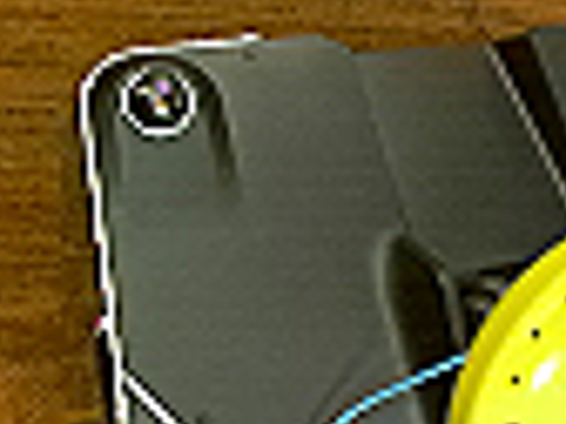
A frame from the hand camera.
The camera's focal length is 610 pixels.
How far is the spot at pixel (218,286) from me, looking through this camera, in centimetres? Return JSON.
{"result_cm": 43.2}

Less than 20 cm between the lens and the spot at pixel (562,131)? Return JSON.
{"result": false}

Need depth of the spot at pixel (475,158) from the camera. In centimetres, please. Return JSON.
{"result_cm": 54.5}

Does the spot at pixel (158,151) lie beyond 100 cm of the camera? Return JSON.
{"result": false}

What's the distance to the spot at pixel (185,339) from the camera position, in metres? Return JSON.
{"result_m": 0.415}

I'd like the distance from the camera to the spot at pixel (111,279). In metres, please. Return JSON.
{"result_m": 0.423}

